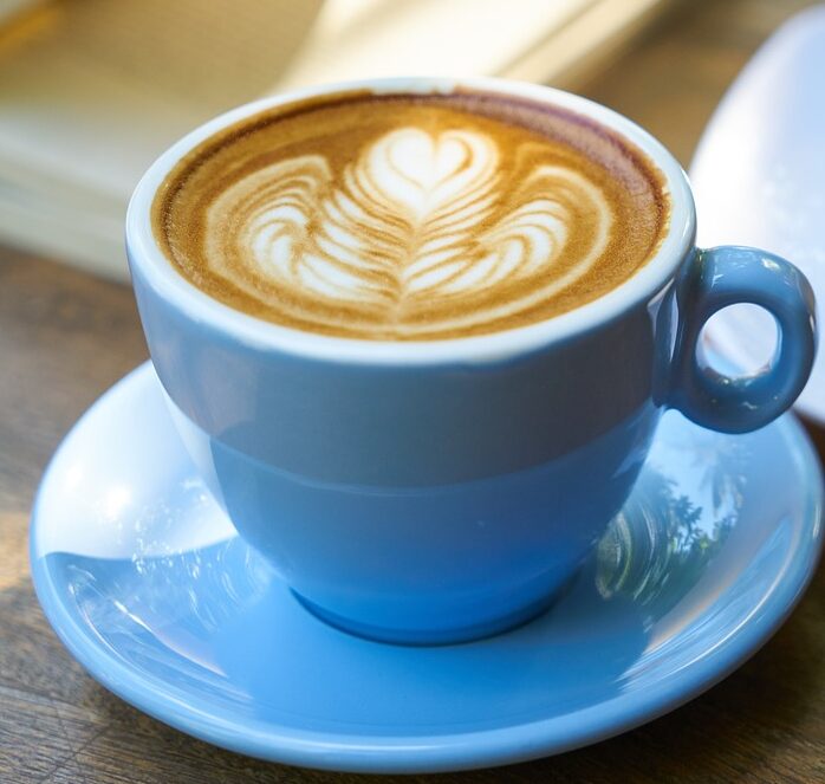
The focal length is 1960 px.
### Can you estimate how long the brown coffee foam is (millimeters)?
94

### What's the biggest dimension of the blue saucer (millimeters)?
137

### Could you work out the distance between the brown coffee foam at (376, 254) and the blue saucer at (415, 701) (millimeters)?
79

